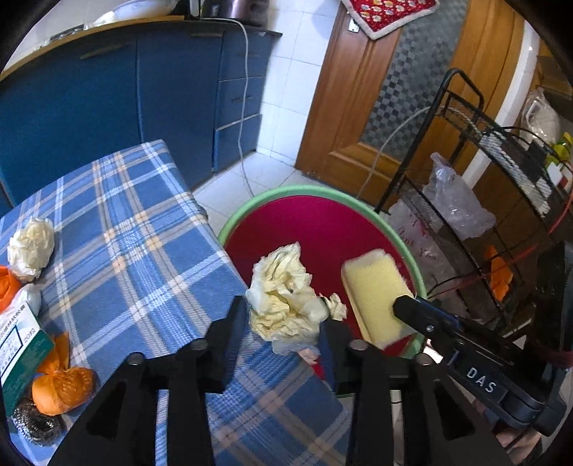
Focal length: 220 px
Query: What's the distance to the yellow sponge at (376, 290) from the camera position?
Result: 6.6 inches
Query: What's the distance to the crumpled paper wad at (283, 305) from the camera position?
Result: 4.2 inches
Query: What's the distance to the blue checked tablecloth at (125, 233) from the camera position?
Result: 6.6 inches
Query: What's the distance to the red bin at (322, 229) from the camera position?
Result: 12.7 inches
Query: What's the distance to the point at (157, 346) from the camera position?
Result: 4.8 inches
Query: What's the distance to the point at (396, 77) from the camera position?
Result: 26.3 inches
